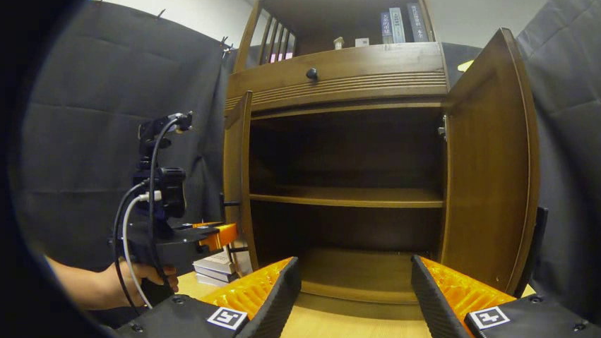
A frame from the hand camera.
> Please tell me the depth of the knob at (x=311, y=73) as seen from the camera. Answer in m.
Close to 0.470 m.
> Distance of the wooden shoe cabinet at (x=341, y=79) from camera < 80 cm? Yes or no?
yes
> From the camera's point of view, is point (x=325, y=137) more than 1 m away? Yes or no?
no
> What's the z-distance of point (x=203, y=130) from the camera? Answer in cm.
Somewhere near 120.1 cm.
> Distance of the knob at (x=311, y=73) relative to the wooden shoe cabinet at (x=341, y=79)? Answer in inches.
That's roughly 2.7 in.
